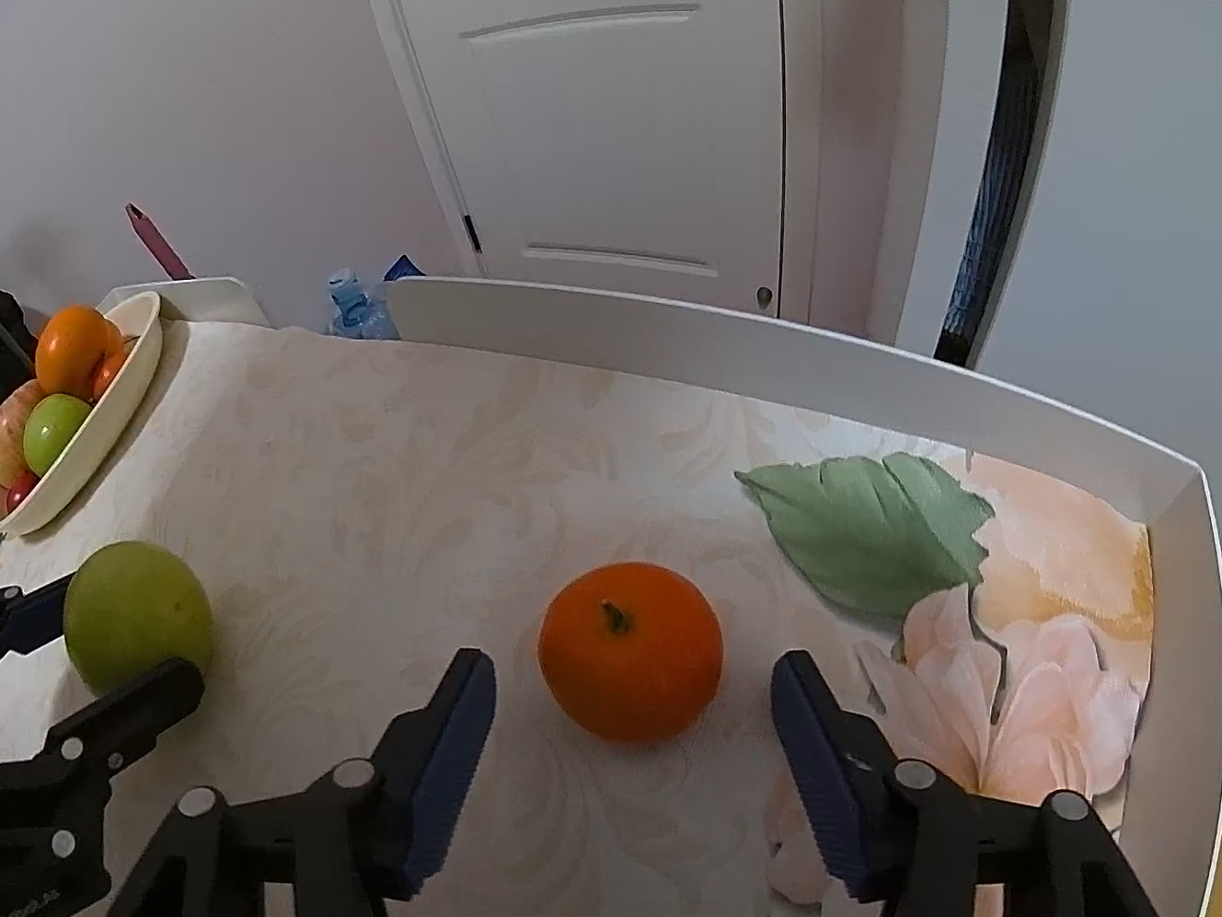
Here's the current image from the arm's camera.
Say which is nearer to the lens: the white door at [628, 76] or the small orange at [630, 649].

small orange

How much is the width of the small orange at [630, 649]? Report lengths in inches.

1.5

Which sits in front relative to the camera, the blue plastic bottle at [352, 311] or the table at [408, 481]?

table

